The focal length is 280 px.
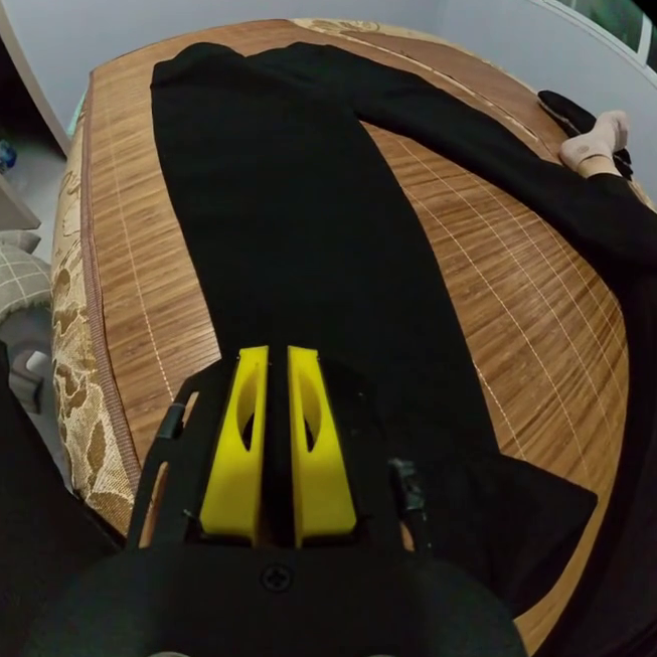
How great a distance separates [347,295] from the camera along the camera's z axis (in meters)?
0.23

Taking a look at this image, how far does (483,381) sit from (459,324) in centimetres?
5.2

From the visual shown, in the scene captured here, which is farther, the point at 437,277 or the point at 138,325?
the point at 437,277

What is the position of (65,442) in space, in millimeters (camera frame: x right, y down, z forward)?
(-218, 93, 157)

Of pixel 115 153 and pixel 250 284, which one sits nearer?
pixel 250 284

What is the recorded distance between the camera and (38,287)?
0.912 ft

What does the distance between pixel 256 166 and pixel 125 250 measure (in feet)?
0.54

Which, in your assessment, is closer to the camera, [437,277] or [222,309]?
[222,309]

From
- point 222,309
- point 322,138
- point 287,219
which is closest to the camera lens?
point 222,309

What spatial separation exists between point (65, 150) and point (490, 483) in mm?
2332

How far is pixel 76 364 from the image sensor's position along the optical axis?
0.568 feet

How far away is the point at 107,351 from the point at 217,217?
6.19 inches

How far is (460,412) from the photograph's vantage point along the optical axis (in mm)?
208

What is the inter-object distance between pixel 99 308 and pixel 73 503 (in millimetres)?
163

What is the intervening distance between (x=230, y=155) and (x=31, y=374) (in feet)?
3.29

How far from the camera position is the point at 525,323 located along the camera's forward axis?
0.25 m

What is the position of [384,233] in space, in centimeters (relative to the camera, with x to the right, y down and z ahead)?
(5.5, -9.0, 26.6)

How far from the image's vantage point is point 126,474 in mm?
144

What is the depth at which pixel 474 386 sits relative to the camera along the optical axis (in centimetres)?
21.5

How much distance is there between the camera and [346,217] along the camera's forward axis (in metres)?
0.27

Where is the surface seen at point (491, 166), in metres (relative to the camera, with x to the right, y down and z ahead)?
(0.238, -0.229, 0.338)

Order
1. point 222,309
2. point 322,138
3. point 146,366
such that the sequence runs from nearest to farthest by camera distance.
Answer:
point 146,366 < point 222,309 < point 322,138

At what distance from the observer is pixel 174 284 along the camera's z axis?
211mm
